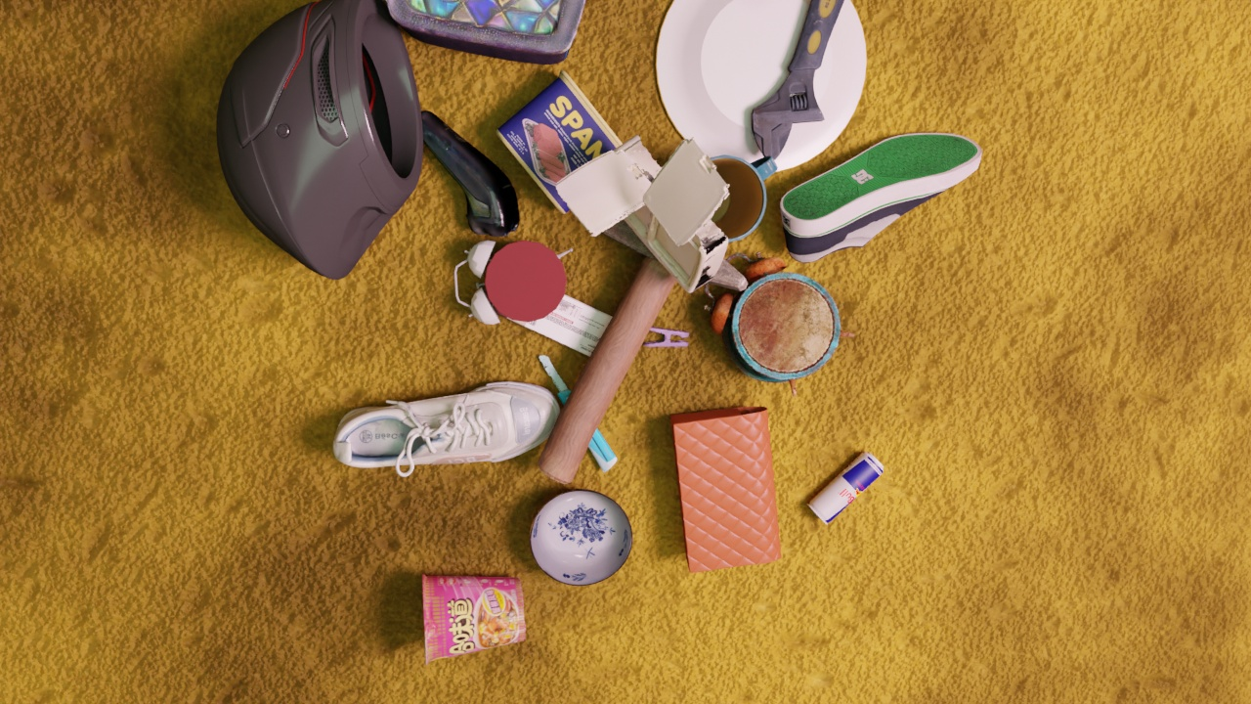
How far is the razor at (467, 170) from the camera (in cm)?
92.7
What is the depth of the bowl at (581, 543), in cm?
101.1
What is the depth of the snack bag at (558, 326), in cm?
97.7
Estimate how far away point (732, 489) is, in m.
0.98
